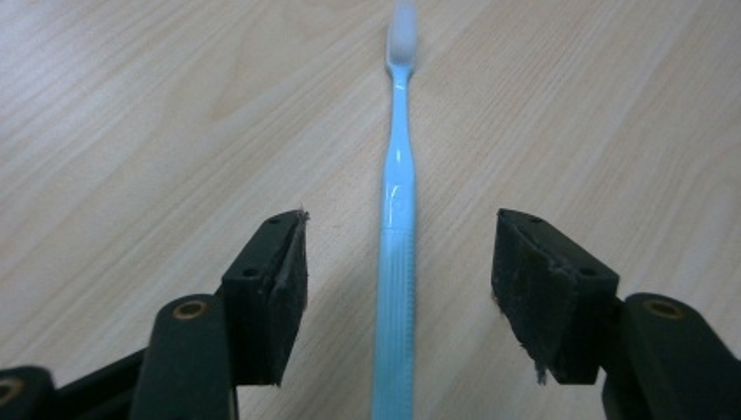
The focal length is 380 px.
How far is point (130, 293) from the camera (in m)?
0.133
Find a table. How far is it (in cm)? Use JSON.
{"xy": [131, 132], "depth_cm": 15.6}
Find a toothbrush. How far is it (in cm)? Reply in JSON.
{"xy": [399, 228], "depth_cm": 14.0}
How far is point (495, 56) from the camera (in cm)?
17.4
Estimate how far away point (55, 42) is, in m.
0.170
